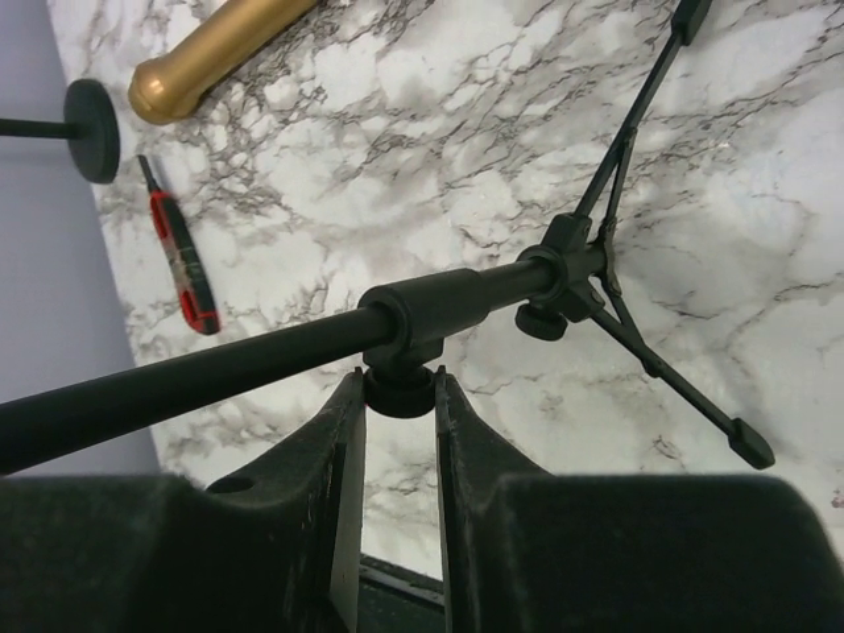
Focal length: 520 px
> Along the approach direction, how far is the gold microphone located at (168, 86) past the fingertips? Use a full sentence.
Only counting the approach direction, the gold microphone located at (168, 86) is forward of the fingertip plane by 315 mm.
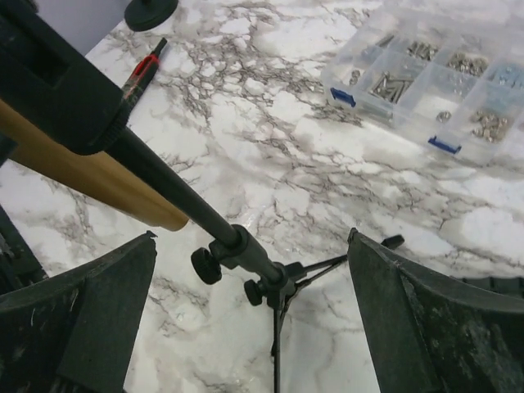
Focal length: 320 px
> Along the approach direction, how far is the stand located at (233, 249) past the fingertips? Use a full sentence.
Only counting the approach direction, the stand located at (233, 249) is forward of the fingertip plane by 9 mm.
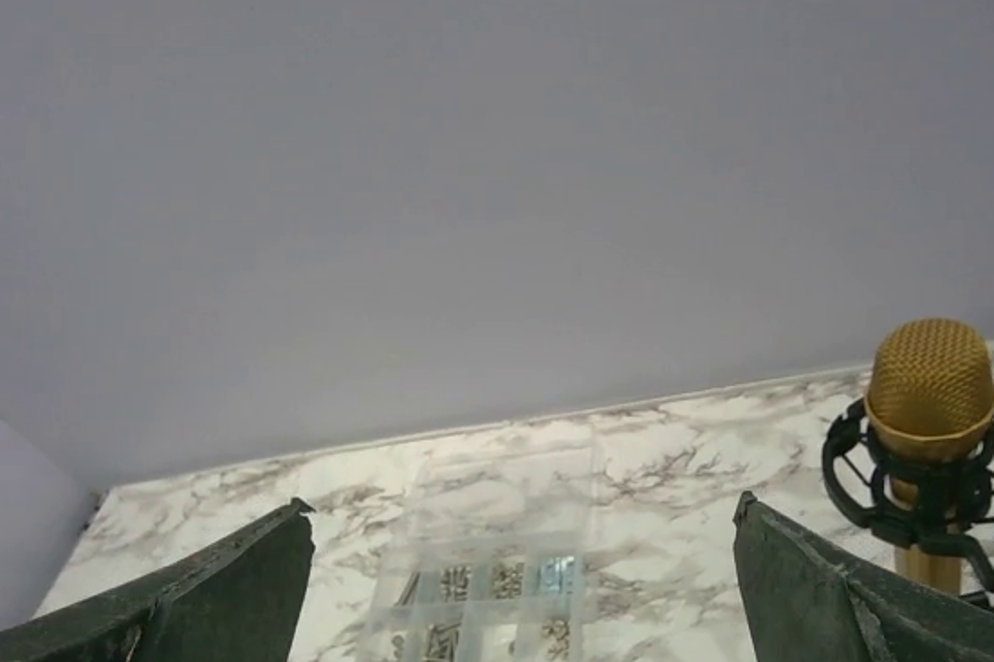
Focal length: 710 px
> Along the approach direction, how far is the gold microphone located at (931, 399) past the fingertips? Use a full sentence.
Only counting the approach direction, the gold microphone located at (931, 399) is forward of the fingertip plane by 96 mm.
